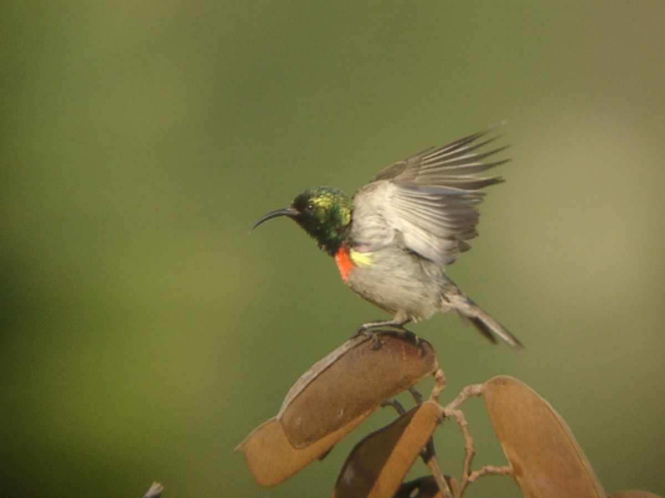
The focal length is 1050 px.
Find the depth of the bird.
Answer:
32 centimeters
